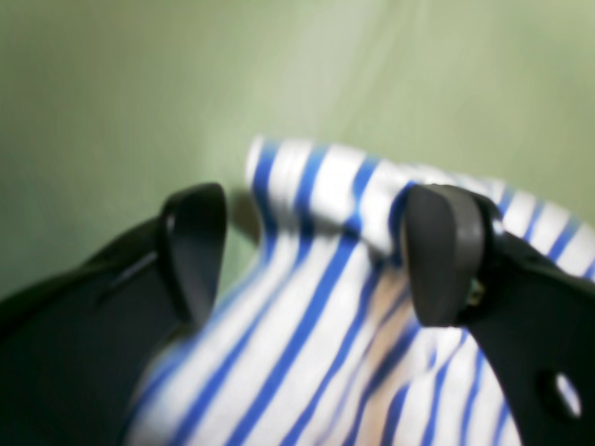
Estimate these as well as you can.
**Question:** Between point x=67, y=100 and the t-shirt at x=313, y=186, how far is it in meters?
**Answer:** About 0.092 metres

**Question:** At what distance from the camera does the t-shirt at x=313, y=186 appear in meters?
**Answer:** About 0.125 metres

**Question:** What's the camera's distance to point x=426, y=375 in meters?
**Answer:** About 0.134 metres

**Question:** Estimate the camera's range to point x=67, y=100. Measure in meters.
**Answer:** About 0.125 metres

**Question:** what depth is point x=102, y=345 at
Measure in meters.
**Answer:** About 0.070 metres

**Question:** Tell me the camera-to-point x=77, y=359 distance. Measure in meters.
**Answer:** About 0.065 metres

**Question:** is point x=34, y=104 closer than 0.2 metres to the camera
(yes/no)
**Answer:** Yes

